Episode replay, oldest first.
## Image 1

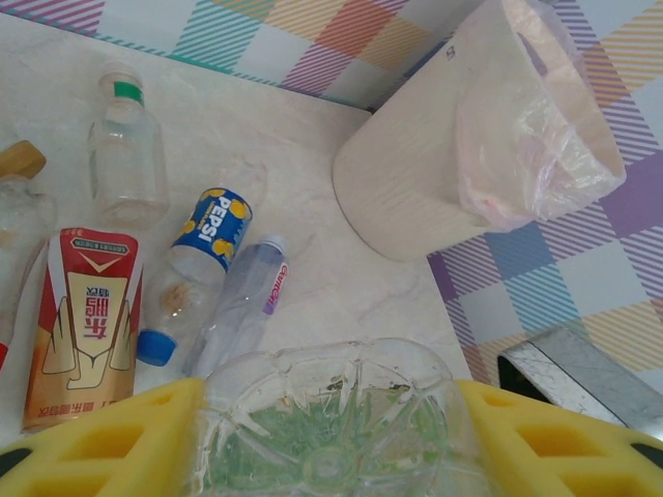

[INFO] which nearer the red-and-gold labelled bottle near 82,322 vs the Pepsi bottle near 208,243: The red-and-gold labelled bottle.
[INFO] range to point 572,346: 11.7 centimetres.
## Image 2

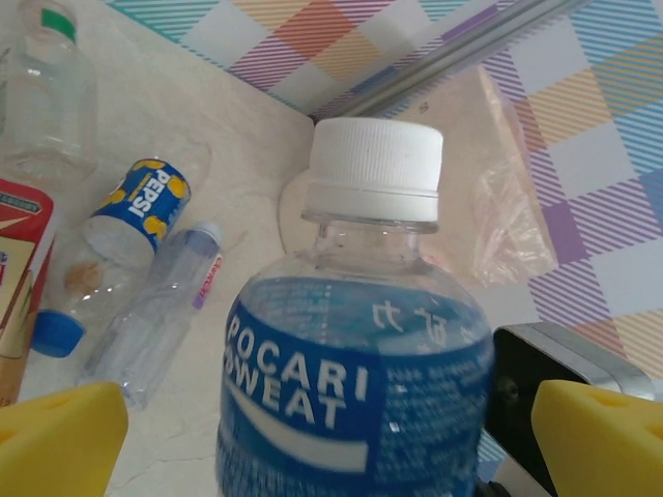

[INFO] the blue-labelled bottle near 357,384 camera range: 8.4 centimetres.
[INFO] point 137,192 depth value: 32.2 centimetres.
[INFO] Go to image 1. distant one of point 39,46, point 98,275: Point 39,46.
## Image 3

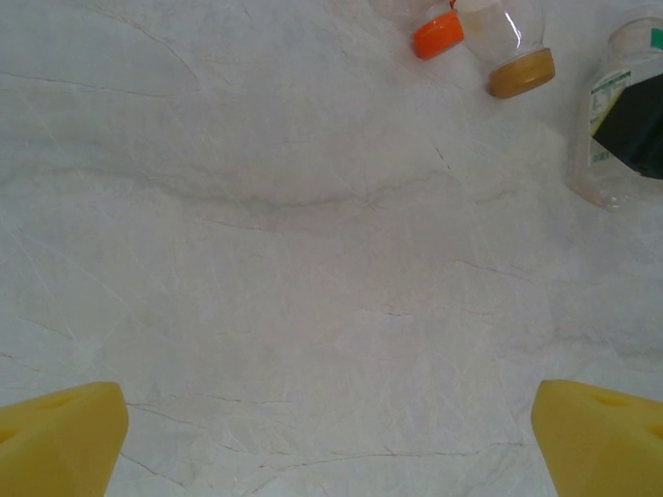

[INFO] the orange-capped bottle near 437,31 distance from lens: 25.8 centimetres.
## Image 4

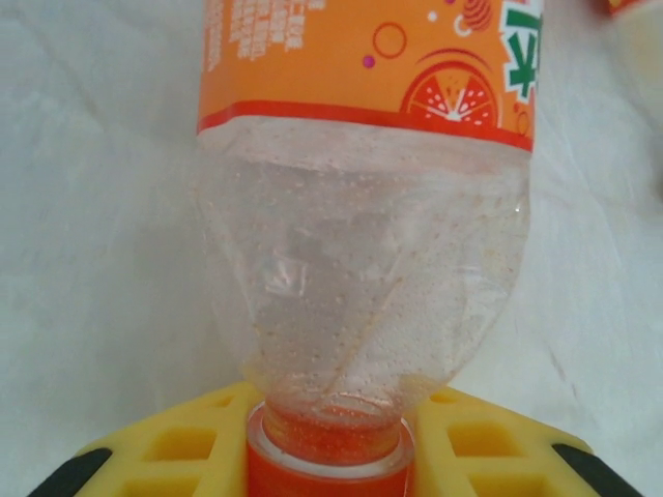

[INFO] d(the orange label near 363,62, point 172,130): 5.6 centimetres.
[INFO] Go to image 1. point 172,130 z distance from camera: 46.0 centimetres.
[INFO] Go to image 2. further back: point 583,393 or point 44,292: Point 44,292.
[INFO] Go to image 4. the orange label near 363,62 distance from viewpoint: 6.0 centimetres.
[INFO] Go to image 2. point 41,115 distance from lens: 28.6 centimetres.
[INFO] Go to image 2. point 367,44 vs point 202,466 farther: Point 367,44.
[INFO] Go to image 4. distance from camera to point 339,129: 6.2 centimetres.
